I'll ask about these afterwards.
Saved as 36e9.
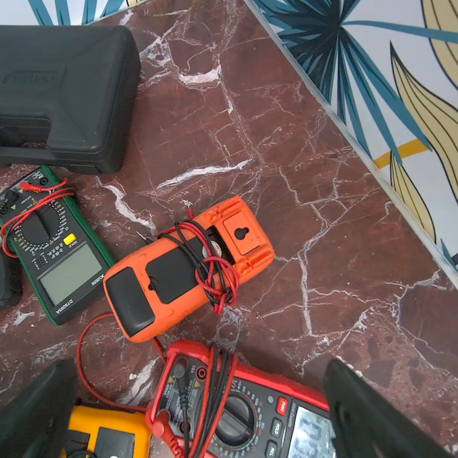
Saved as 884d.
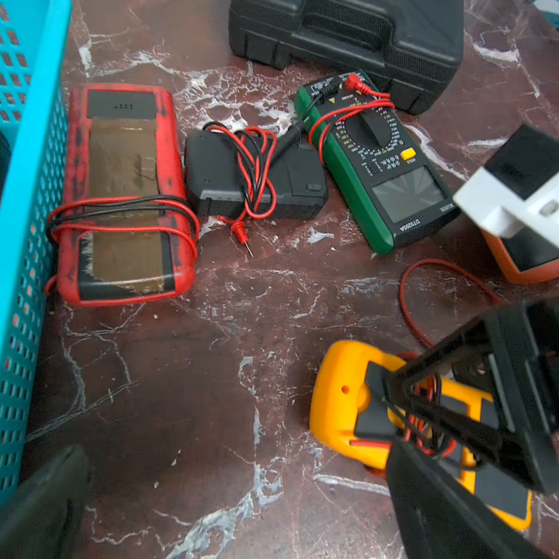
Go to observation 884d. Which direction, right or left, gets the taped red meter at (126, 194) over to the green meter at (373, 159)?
Right
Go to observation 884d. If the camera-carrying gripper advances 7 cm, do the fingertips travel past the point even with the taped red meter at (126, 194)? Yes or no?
No
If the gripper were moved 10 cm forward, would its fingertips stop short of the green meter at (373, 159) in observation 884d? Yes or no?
Yes
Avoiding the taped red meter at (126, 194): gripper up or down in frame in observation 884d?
Down
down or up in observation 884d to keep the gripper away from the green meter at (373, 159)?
Down
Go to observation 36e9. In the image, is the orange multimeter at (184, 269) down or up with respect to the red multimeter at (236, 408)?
Up
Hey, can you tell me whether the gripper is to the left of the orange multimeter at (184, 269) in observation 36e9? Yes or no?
No
